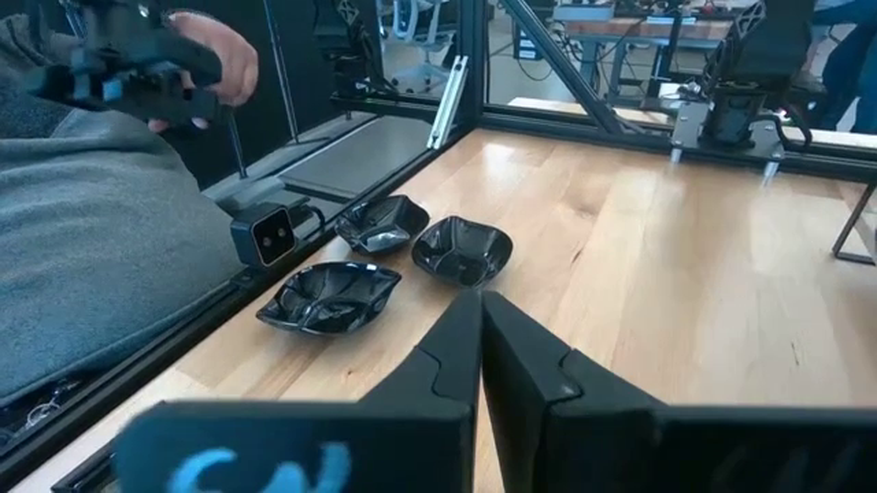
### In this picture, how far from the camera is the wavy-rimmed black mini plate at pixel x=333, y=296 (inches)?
Maybe 13.7 inches.

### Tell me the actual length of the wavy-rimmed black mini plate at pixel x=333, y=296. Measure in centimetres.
My estimate is 8.8 centimetres.

